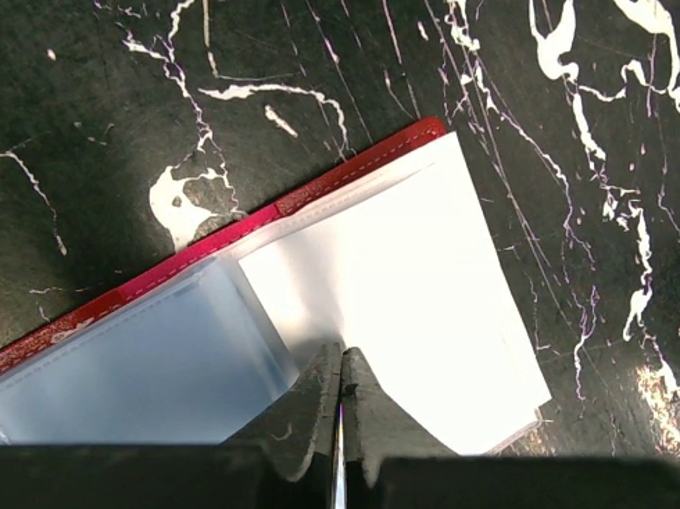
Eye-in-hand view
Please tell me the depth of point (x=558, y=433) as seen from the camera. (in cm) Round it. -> 20
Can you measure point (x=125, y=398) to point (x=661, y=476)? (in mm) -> 124
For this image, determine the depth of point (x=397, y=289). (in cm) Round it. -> 16
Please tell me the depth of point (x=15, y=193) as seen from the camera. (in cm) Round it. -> 12
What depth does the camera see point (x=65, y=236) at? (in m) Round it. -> 0.13
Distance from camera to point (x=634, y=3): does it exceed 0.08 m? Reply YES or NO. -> YES
